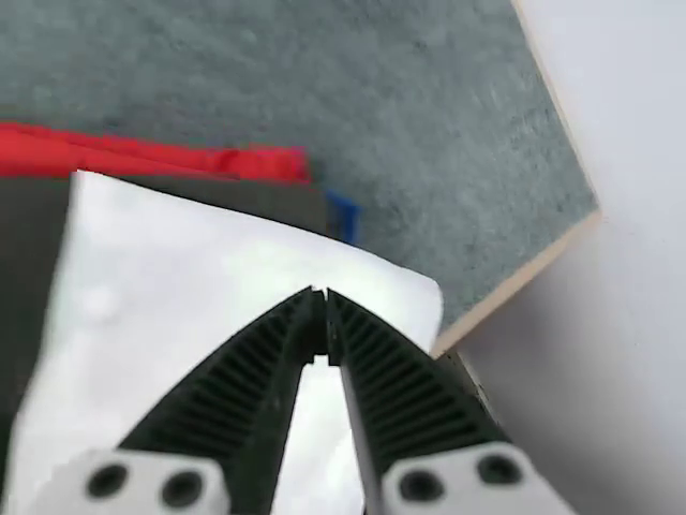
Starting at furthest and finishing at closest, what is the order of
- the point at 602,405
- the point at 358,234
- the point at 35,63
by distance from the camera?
1. the point at 602,405
2. the point at 358,234
3. the point at 35,63

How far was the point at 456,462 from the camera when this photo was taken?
0.076 meters

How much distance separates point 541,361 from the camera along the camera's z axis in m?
0.596

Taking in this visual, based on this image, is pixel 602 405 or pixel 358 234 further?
pixel 602 405

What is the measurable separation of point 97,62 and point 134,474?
0.220 meters

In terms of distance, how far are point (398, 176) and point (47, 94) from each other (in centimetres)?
18.7

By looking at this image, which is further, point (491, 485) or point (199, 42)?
point (199, 42)

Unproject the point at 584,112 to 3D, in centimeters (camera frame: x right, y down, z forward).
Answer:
(17.2, -9.6, 34.0)

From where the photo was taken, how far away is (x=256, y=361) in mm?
105

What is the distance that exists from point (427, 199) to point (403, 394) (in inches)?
8.67

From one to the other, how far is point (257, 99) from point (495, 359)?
56.7 cm

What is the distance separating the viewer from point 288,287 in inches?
9.01

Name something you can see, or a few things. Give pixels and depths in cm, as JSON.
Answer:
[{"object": "white shirt", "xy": [161, 267], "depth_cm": 21.9}]

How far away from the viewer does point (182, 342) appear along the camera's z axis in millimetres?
224

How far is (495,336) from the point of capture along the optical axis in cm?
65.7

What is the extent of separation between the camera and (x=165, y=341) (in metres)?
0.222

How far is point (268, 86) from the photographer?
26.3 cm

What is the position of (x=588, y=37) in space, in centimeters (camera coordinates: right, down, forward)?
(15.7, -13.3, 30.4)
